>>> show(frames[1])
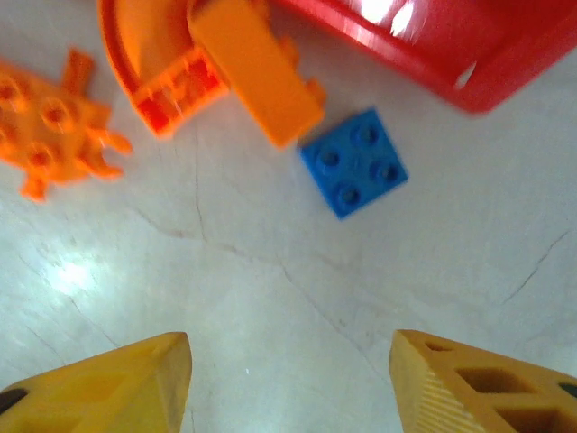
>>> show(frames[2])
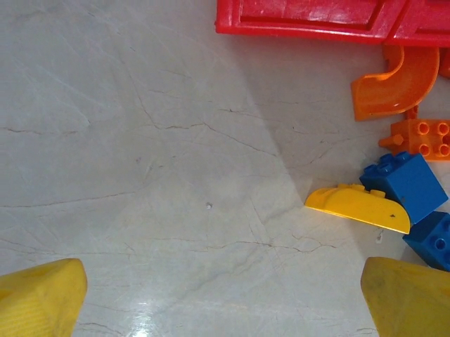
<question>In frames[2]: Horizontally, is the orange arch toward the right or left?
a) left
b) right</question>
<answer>b)</answer>
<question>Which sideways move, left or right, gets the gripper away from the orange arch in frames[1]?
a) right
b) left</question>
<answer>a)</answer>
